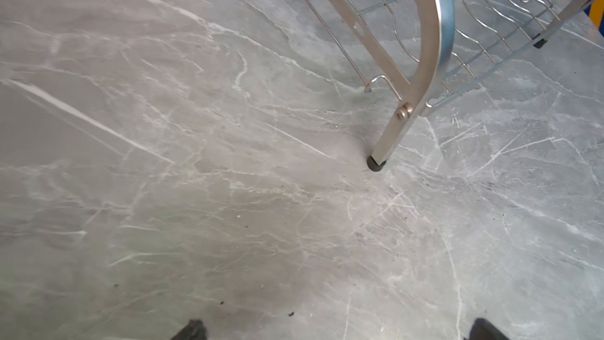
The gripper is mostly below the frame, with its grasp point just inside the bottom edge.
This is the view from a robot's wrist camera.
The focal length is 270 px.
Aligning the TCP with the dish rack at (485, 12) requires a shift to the right.
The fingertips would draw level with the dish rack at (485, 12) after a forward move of 37 cm.
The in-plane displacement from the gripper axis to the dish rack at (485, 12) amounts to 20 cm to the right and 11 cm up.
